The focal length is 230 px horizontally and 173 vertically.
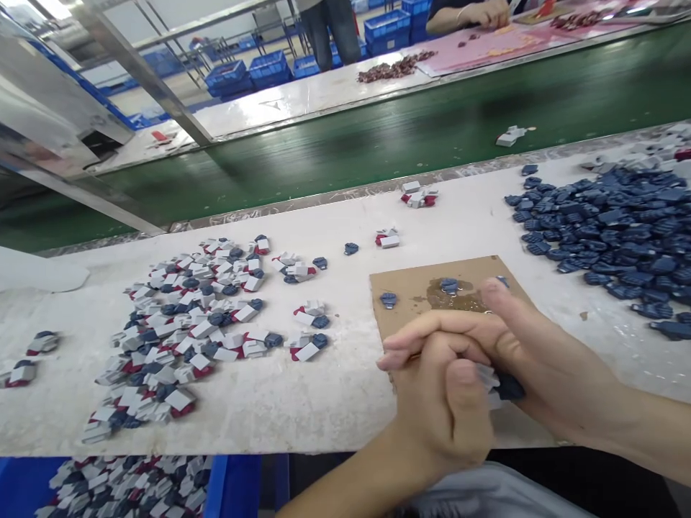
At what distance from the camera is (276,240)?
0.37 m

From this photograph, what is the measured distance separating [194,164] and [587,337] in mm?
933

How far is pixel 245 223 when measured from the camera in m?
0.41

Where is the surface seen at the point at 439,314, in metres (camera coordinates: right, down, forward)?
(0.059, 0.047, 0.144)

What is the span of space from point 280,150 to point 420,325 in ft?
2.25

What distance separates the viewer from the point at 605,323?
21.9cm

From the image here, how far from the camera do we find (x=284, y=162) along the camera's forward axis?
0.62 metres

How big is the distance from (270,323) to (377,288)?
0.15 metres

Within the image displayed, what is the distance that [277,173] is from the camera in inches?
24.55

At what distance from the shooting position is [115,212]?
373 millimetres

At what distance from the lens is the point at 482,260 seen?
27.6cm

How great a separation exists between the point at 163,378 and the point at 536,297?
0.43 metres

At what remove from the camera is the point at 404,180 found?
38.8 cm

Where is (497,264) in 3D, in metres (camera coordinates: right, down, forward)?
(0.177, 0.009, 0.269)

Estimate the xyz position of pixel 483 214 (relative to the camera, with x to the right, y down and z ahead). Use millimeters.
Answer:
(190, -82, 319)

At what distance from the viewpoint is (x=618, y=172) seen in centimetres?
30.2

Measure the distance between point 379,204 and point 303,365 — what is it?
314 millimetres

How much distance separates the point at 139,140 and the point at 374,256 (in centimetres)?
111.8
